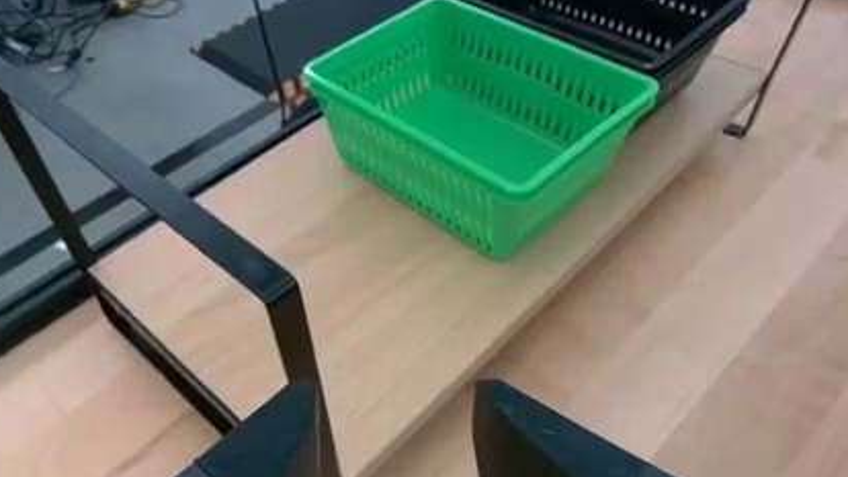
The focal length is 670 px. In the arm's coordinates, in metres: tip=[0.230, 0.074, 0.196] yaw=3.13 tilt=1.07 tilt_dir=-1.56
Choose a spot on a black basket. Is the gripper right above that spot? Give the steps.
Black basket: pixel (642, 9)
Where the gripper would land: below the image
Gap right in the image ~ 0.186 m
Gap up in the image ~ 0.369 m
Image right, in the arm's axes = (cos(yaw), sin(yaw)) = (cos(3.13), sin(3.13)) = (-1.000, 0.012)
Image up, in the arm's axes = (-sin(yaw), cos(yaw)) = (-0.012, -1.000)
Move = gap right * image right + gap up * image up = 0.186 * (-1.000, 0.012) + 0.369 * (-0.012, -1.000) = (-0.190, -0.367) m
New position = tip + move = (0.230, 0.074) + (-0.190, -0.367) = (0.040, -0.293) m
Distance to move = sqrt((-0.190)**2 + (-0.367)**2) = 0.413 m
Lined up (within 0.02 m)? 0.413 >= 0.02, so no
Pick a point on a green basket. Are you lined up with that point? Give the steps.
Green basket: pixel (482, 117)
Where the gripper would land: below the image
Gap right in the image ~ 0.074 m
Gap up in the image ~ 0.303 m
Image right, in the arm's axes = (cos(yaw), sin(yaw)) = (cos(3.13), sin(3.13)) = (-1.000, 0.012)
Image up, in the arm's axes = (-sin(yaw), cos(yaw)) = (-0.012, -1.000)
Move = gap right * image right + gap up * image up = 0.074 * (-1.000, 0.012) + 0.303 * (-0.012, -1.000) = (-0.078, -0.302) m
New position = tip + move = (0.230, 0.074) + (-0.078, -0.302) = (0.152, -0.228) m
Distance to move = sqrt((-0.078)**2 + (-0.302)**2) = 0.312 m
Lined up (within 0.02 m)? 0.312 >= 0.02, so no
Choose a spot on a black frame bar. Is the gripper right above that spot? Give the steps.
Black frame bar: pixel (5, 89)
Where the gripper would land: below the image
Gap right in the image ~ -0.137 m
Gap up in the image ~ 0.167 m
Image right, in the arm's axes = (cos(yaw), sin(yaw)) = (cos(3.13), sin(3.13)) = (-1.000, 0.012)
Image up, in the arm's axes = (-sin(yaw), cos(yaw)) = (-0.012, -1.000)
Move = gap right * image right + gap up * image up = -0.137 * (-1.000, 0.012) + 0.167 * (-0.012, -1.000) = (0.135, -0.169) m
New position = tip + move = (0.230, 0.074) + (0.135, -0.169) = (0.365, -0.095) m
Distance to move = sqrt(0.135**2 + (-0.169)**2) = 0.216 m
Lined up (within 0.02 m)? 0.216 >= 0.02, so no
